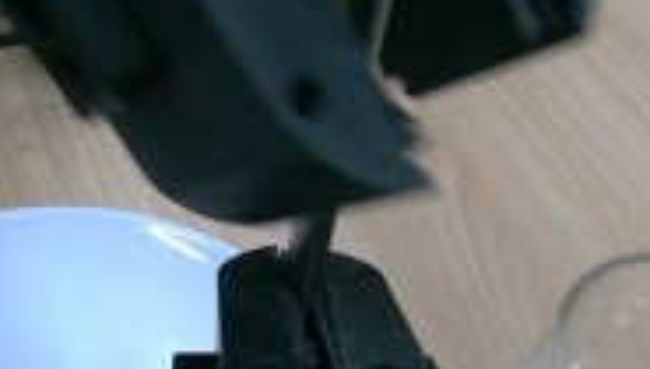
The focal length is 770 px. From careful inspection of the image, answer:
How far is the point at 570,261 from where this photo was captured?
0.306 meters

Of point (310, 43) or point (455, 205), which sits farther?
point (455, 205)

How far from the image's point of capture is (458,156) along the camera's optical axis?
33.2 centimetres

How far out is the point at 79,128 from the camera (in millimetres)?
305

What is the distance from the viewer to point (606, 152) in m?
0.350

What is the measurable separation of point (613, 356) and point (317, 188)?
204mm

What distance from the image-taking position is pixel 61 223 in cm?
24.5

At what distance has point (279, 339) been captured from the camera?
3.30 inches

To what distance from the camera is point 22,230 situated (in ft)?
0.792

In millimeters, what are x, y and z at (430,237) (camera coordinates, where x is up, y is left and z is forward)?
(-21, -40, 301)

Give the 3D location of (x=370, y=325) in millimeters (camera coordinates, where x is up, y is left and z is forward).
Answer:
(-16, -5, 87)

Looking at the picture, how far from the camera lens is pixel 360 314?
0.294ft

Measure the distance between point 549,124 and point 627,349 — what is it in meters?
0.146

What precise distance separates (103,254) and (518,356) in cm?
14.7

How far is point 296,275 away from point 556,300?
22.0cm

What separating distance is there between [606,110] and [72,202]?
24.1cm

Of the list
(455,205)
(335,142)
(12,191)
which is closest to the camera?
(335,142)

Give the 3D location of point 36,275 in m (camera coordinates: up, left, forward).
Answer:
(-0.030, 0.094, 0.239)

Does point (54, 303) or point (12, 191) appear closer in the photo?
point (54, 303)

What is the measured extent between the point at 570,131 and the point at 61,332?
23.5 cm

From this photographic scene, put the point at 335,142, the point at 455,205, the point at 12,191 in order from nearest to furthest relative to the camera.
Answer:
the point at 335,142 < the point at 12,191 < the point at 455,205

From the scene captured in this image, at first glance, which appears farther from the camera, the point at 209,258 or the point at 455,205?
the point at 455,205

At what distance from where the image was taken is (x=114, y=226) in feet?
0.814
